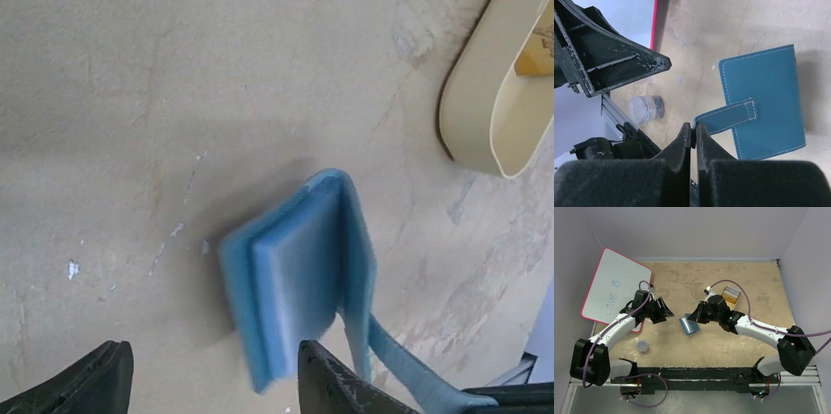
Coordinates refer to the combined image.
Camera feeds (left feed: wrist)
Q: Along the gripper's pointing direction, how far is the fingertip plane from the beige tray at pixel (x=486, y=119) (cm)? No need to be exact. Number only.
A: 21
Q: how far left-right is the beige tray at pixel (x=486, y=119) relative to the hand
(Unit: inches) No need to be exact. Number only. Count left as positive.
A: -7
